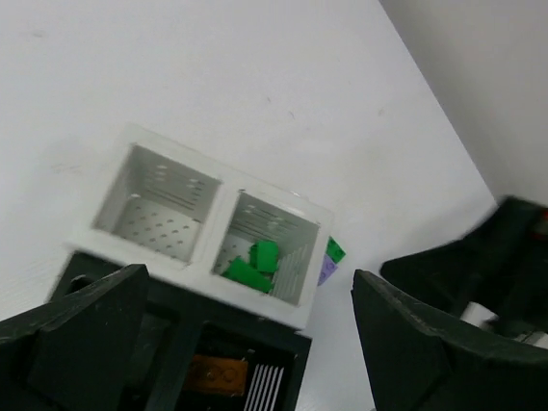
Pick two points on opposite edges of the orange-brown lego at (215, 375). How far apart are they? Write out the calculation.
Actual span ≈ 3.3 cm
Edge pixels: (213, 394), (218, 357)
Span in pixels = √((218 - 213)² + (394 - 357)²) = 37 px
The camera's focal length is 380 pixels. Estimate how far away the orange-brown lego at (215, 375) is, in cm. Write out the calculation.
Distance from the camera = focal length × actual span / span in pixels = 380 × 3.3 / 37 = 33.9 cm
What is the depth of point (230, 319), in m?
0.276
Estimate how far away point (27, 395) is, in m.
0.076
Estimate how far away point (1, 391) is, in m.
0.068
